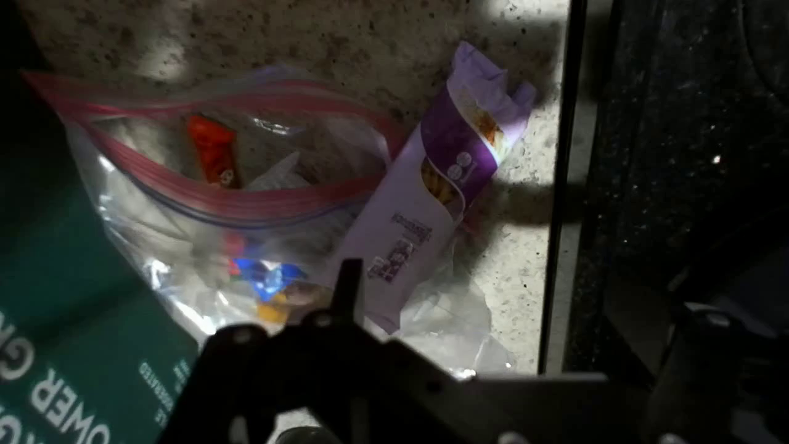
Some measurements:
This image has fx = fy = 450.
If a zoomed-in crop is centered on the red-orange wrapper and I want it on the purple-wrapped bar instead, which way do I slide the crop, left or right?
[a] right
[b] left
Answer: [a]
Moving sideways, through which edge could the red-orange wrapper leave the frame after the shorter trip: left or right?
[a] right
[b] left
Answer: [b]
